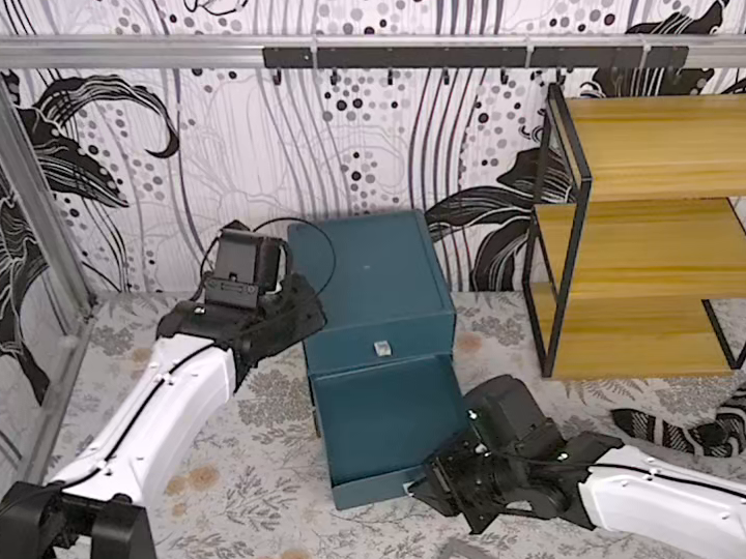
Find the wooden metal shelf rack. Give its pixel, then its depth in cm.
(666, 232), 108.1 cm
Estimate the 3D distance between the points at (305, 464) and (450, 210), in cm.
44.1
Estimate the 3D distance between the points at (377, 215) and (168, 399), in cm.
65.9
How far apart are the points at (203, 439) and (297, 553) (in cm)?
22.6
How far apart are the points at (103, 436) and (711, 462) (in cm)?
80.0
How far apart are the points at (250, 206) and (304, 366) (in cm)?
34.0
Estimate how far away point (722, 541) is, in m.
0.539
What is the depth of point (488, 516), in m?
0.827
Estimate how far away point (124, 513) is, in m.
0.491
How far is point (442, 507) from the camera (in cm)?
82.1
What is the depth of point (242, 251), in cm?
69.1
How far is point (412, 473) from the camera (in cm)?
88.8
